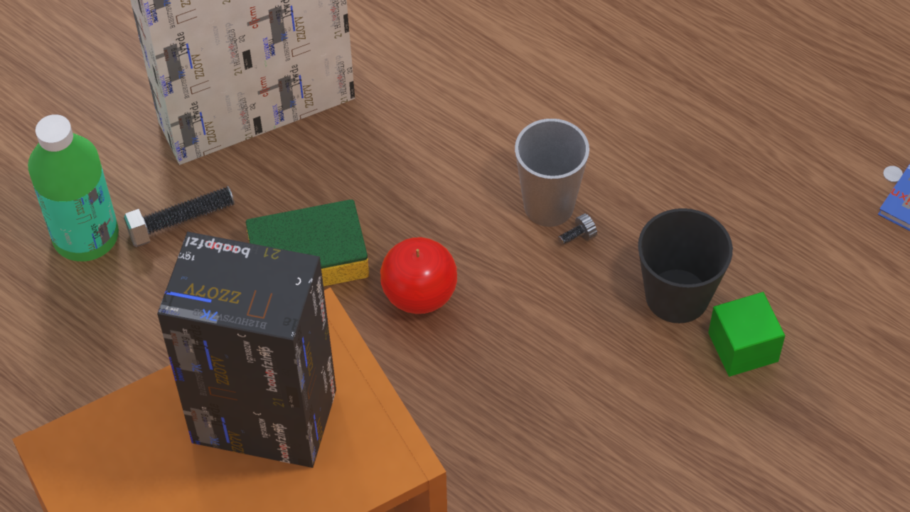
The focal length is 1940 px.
Query: Camera distance of the bolt located at x=175, y=215?
Result: That's 1.80 metres.
Query: Which of pixel x=238, y=472 and the bottle located at x=72, y=191 is at the greater distance from the camera?
Result: I think the bottle located at x=72, y=191.
Query: how far between the cube located at x=746, y=333 and the bolt located at x=175, y=215
Result: They're about 0.53 metres apart.
Query: How much distance lies between the sponge located at x=318, y=237 and the bottle located at x=72, y=191, point to point?
Result: ~0.22 metres
Query: dist pixel x=880, y=25 to pixel x=200, y=97?
Result: Roughly 0.68 metres in a straight line.
Query: depth of the cube located at x=746, y=333
Result: It's about 1.69 metres away.
